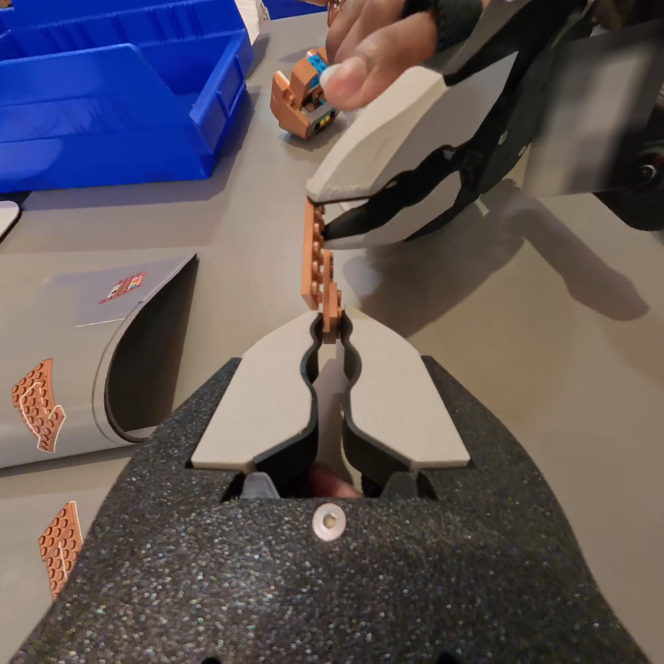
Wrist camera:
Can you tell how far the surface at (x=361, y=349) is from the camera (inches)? ~3.9 inches
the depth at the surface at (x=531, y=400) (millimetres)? ~149 millimetres
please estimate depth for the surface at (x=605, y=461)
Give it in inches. ~5.2 inches
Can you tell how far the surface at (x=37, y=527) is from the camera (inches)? ~5.5 inches
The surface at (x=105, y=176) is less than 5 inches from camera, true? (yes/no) no
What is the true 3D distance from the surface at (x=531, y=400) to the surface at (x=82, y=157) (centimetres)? ~41.1 centimetres
